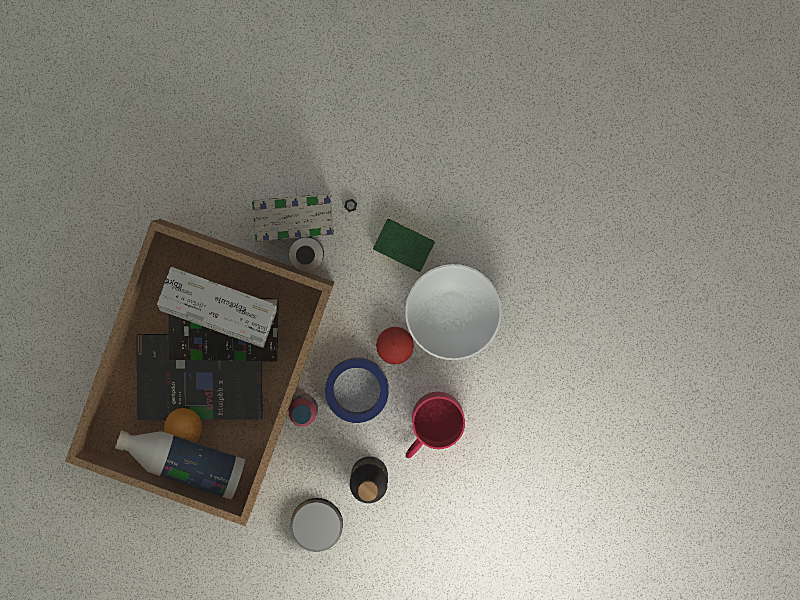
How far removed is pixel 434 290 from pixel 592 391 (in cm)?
30.5

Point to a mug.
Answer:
(436, 422)

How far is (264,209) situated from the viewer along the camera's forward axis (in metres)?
4.283

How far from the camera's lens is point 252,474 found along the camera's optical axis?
438.2cm

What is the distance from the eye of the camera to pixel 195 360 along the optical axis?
4.350 metres

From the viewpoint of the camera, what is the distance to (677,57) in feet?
14.280

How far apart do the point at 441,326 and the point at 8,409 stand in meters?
0.716

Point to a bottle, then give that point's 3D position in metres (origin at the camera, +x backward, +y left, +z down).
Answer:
(306, 253), at (-4.250, 0.147, -0.073)

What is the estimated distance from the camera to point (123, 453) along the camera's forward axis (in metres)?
4.380

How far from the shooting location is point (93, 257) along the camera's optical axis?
14.329ft

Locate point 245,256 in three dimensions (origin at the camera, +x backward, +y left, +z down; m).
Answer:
(-4.198, 0.241, -0.068)

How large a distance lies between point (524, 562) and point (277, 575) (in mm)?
403

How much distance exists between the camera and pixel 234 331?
4169mm

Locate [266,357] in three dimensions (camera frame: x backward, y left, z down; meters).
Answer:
(-4.338, 0.215, 0.093)

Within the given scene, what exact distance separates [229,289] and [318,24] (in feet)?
1.578

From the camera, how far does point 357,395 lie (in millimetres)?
4379
